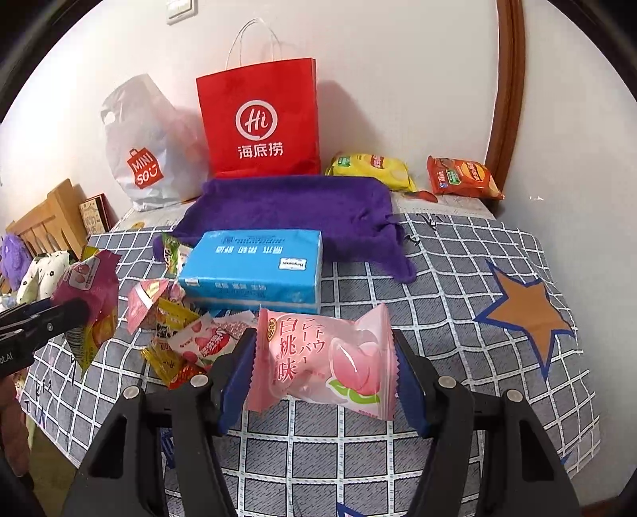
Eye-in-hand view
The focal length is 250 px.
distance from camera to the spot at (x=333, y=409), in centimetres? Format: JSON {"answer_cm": 18.9}
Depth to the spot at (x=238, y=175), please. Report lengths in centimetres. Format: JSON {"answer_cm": 47.3}
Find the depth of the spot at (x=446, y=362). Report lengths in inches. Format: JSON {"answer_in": 8.4}
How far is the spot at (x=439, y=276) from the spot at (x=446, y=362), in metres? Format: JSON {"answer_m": 0.123}
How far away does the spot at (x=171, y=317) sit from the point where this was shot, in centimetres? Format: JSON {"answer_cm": 20.0}
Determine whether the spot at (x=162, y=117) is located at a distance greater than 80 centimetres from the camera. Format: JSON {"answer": false}
